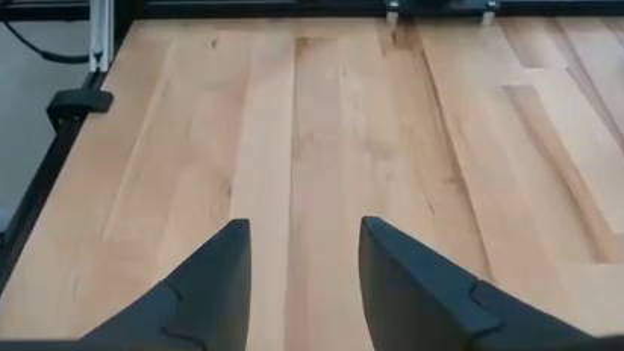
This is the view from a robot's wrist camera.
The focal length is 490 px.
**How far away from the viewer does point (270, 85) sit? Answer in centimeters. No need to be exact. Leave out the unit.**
49

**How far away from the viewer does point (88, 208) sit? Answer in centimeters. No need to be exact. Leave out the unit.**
37

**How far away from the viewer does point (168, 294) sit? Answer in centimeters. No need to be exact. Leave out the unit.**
7

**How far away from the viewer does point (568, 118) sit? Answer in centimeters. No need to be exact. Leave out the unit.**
46

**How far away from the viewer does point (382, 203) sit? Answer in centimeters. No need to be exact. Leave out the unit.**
39

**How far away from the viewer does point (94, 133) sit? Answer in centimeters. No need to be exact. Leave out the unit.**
43

